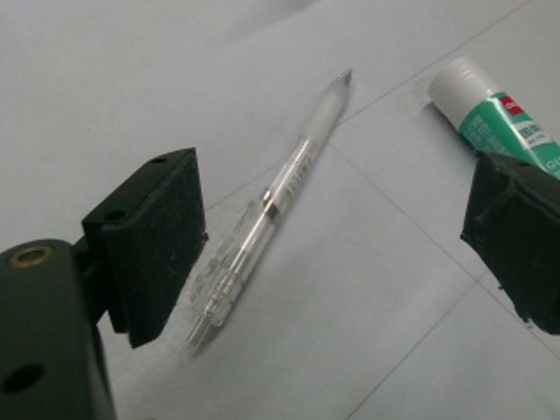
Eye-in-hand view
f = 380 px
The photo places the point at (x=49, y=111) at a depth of 19 cm.
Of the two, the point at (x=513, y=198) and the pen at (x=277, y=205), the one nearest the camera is the point at (x=513, y=198).
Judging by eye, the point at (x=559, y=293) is 7 cm from the camera.
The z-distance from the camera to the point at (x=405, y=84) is 20 cm.
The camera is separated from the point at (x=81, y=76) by 20 cm.
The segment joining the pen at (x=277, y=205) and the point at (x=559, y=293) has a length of 11 cm.
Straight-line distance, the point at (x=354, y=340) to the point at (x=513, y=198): 8 cm.
